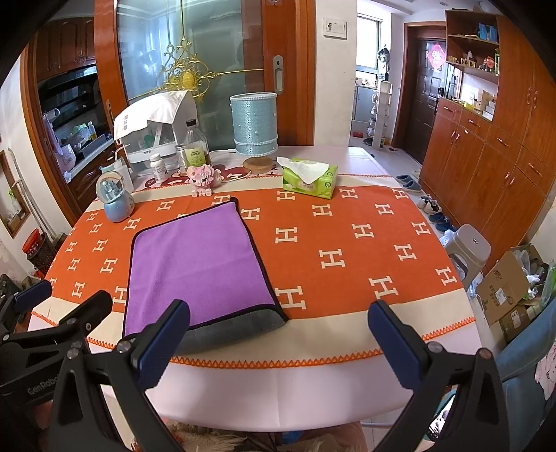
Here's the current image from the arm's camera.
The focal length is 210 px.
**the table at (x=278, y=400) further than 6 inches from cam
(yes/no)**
yes

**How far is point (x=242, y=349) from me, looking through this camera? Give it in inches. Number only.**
11.3

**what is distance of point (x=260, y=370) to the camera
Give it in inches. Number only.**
10.5

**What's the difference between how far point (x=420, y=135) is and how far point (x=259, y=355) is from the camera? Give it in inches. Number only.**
76.7

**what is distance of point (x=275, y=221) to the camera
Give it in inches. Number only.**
19.2

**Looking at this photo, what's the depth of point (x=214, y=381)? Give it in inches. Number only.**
9.8

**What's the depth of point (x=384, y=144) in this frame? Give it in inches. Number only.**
111.2

